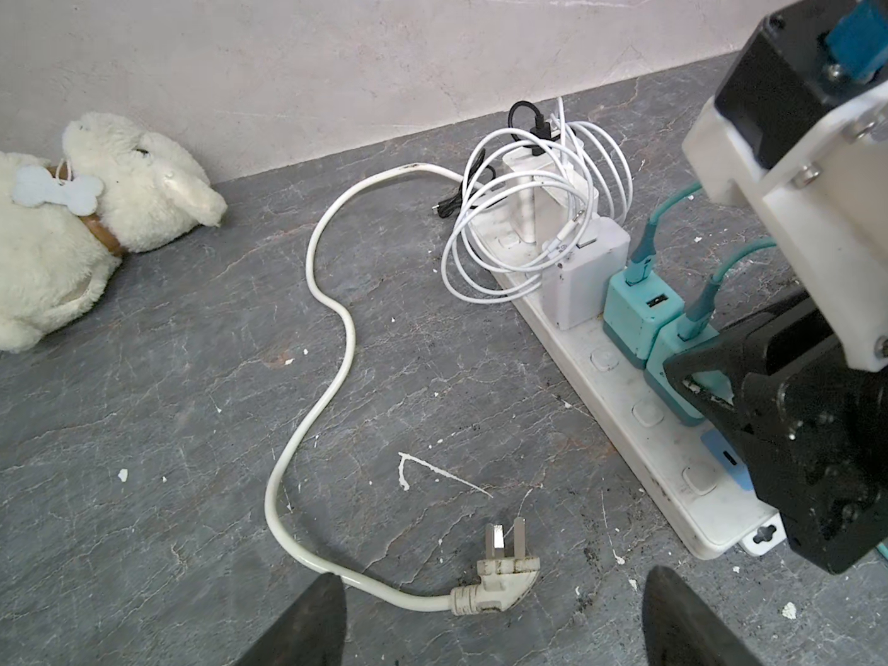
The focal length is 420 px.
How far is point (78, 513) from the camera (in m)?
0.288
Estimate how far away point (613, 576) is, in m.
0.232
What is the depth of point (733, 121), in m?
0.129
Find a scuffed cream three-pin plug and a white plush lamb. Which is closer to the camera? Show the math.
Scuffed cream three-pin plug: pixel (505, 573), depth ~ 21.3 cm
White plush lamb: pixel (0, 266), depth ~ 32.4 cm
Depths: 21.3 < 32.4
Answer: scuffed cream three-pin plug
